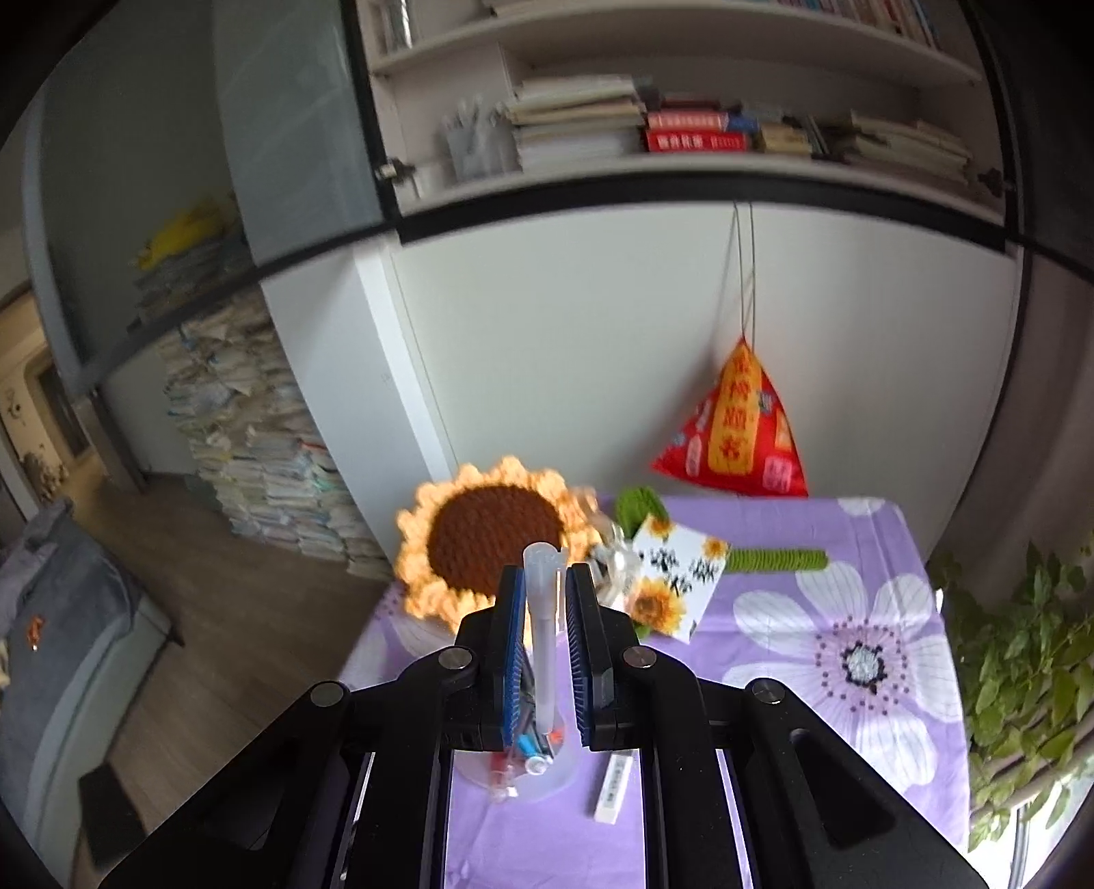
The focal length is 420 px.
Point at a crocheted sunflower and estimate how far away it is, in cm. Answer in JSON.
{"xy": [472, 526], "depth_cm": 37.4}
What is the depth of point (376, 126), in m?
0.437
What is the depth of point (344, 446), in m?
0.761
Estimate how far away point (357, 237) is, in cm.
47.0
